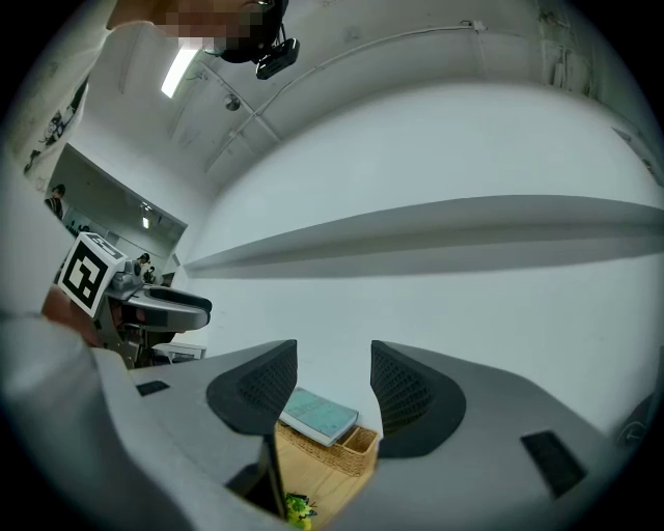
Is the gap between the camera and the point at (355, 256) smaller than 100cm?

Yes

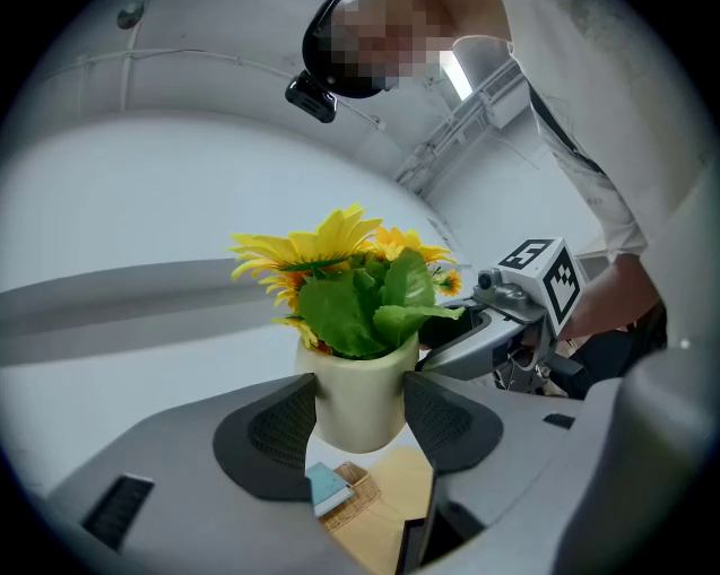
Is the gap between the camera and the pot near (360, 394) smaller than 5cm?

No

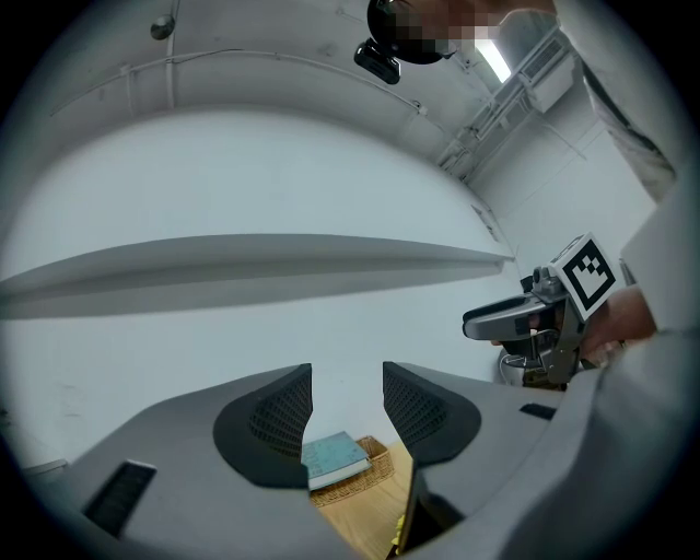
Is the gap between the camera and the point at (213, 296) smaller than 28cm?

No

